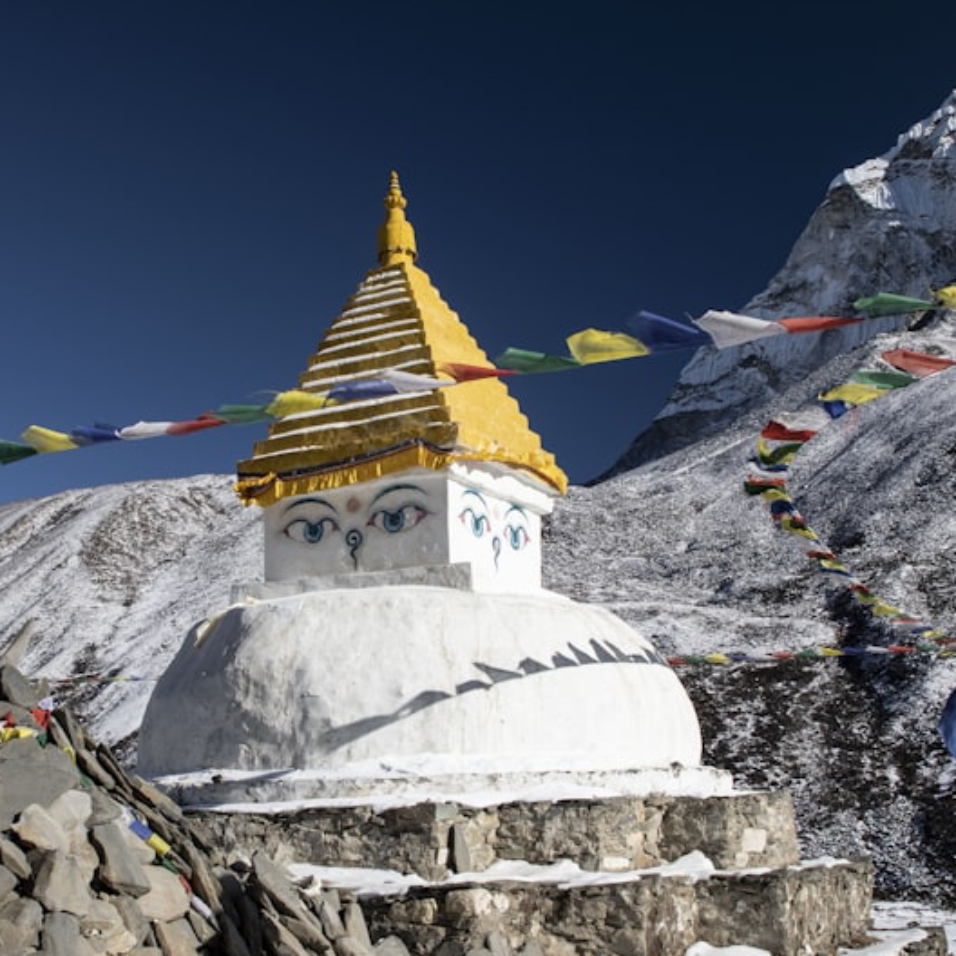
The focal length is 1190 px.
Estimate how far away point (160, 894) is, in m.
5.986
